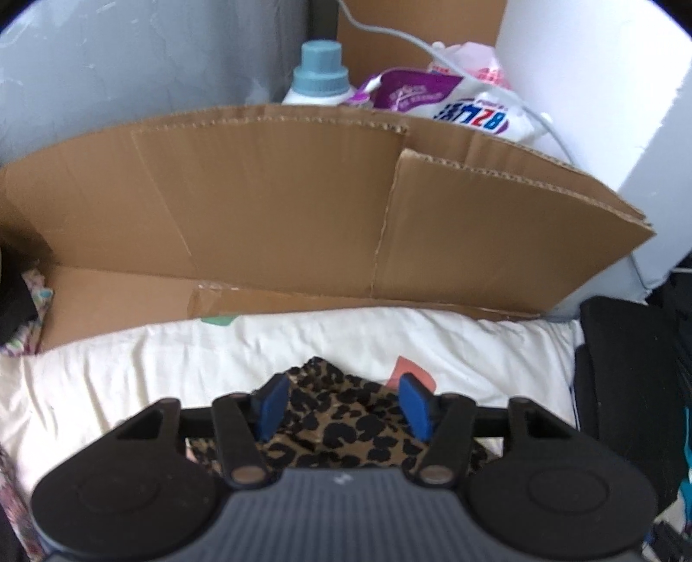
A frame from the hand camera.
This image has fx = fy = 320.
The camera sees the flattened cardboard box at (280, 208) at a depth of 25 cm.
The z-distance from the camera to the cream sheet at (174, 362) is 31 cm.
The camera is separated from the leopard-print garment at (342, 428) by 25 cm.
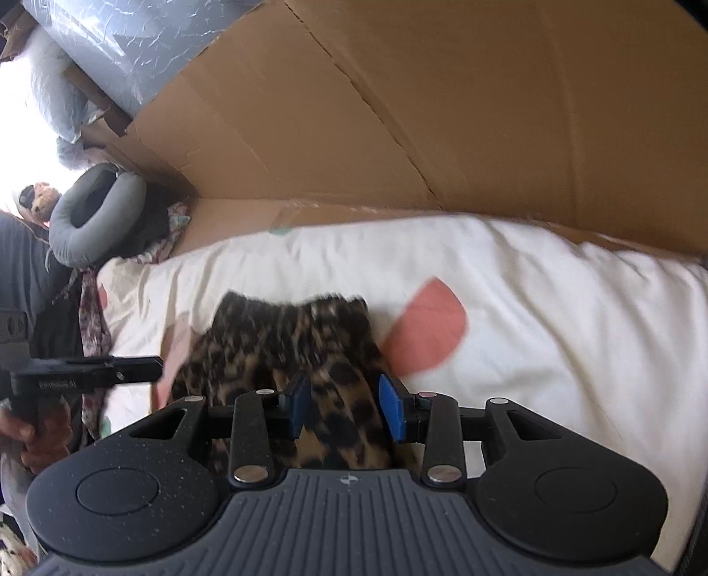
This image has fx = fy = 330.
The camera sees the spot at (547, 460) at a depth of 6 cm.
The z-distance from the camera to the grey neck pillow at (89, 221) is 49 cm.
The camera is separated from the spot at (172, 337) by 36 cm.
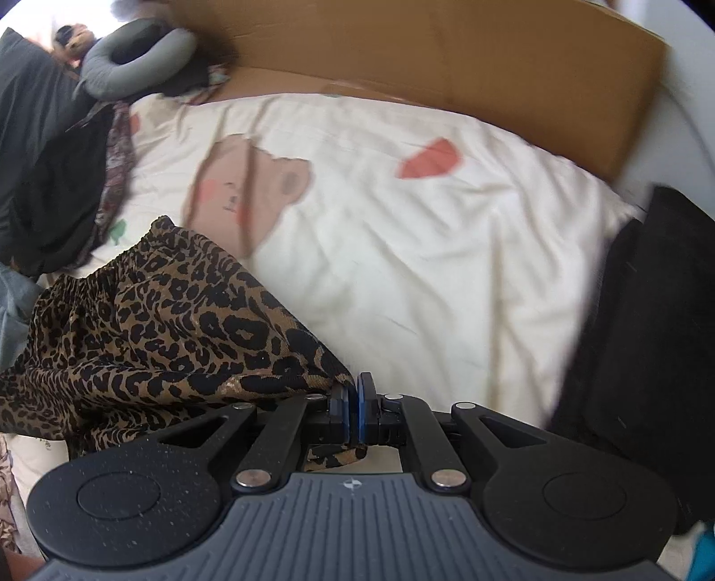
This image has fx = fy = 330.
The camera sees the cream bedsheet at (402, 250) at a depth of 26 cm.
The z-distance from the camera to the spot at (563, 229) is 24 cm.
The camera is separated from the spot at (166, 148) by 46 cm.
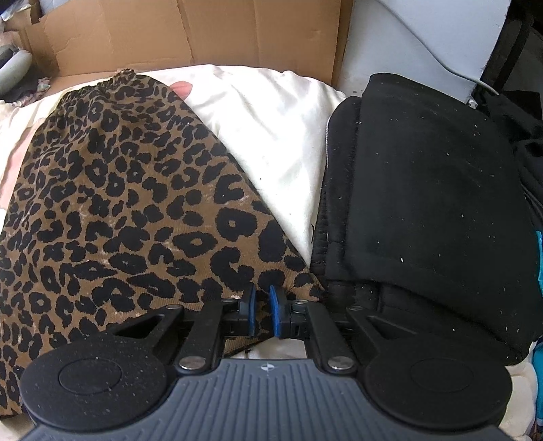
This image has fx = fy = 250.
The camera sees the folded black garment at (424, 204) at a depth of 16 cm.
The z-distance from the camera to the spot at (395, 165) is 18 cm.
The camera is separated from the spot at (176, 290) by 16 cm.
